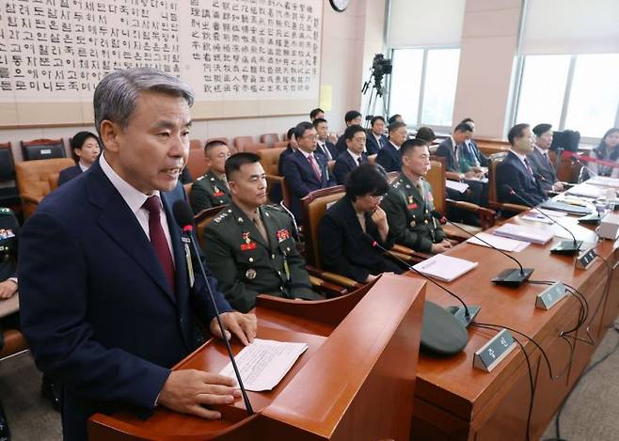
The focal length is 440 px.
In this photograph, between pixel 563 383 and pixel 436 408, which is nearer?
pixel 436 408

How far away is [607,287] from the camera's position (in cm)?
229

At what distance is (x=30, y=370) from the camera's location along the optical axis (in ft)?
7.44

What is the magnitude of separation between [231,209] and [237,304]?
0.44 meters

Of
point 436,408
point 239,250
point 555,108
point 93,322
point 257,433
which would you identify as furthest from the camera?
point 555,108

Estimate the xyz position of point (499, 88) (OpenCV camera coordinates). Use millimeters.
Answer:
(2921, -2019, 6707)

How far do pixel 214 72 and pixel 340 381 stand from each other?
17.4 ft

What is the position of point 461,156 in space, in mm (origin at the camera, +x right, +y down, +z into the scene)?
(1931, -813, 5559)

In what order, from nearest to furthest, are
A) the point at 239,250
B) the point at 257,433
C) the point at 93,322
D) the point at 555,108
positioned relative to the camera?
the point at 257,433 → the point at 93,322 → the point at 239,250 → the point at 555,108

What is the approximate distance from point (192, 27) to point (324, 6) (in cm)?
264

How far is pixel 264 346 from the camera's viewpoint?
2.90 feet

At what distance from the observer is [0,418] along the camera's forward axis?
5.58 ft

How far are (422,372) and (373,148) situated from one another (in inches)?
194

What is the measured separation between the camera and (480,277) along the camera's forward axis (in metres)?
1.83

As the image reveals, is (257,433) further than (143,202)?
No

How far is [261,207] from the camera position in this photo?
212 cm

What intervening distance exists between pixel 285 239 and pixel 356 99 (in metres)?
6.43

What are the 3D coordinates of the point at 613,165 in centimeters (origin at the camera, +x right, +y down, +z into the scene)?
(344, -63, 494)

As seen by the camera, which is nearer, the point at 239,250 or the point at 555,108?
the point at 239,250

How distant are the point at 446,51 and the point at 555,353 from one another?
6.91 meters

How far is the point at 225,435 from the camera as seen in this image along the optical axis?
55 cm

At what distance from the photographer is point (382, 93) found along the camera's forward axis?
736 cm

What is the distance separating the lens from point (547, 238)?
2.37 m
